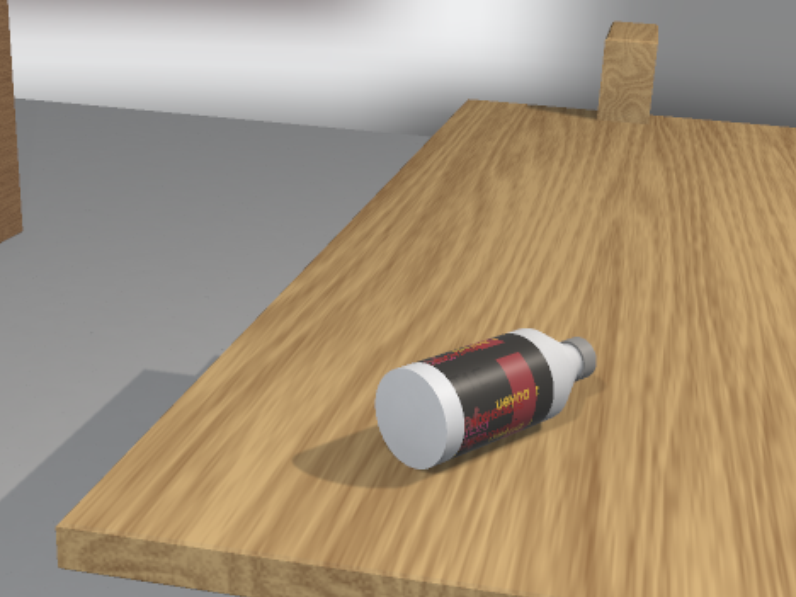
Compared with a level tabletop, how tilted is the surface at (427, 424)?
90 deg.
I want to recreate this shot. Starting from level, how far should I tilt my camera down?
19 deg.
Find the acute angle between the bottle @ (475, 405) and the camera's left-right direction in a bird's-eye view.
43 deg.
